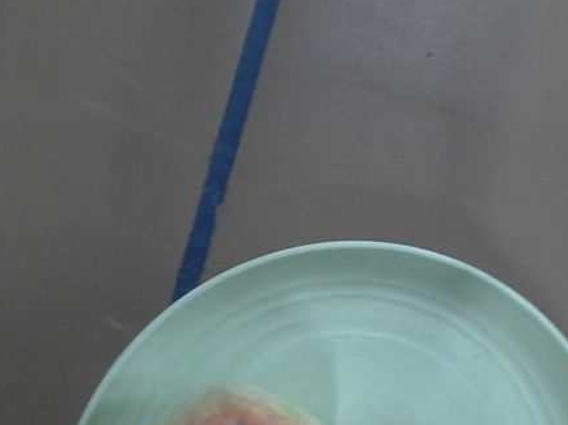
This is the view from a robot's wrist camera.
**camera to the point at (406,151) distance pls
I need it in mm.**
272 millimeters

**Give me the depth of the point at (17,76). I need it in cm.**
27.3 centimeters

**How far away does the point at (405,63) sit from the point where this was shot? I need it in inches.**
10.8 inches

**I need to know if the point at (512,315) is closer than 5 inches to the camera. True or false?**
False

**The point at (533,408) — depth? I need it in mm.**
249 millimeters

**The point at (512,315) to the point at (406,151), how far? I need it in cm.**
8.6 centimeters

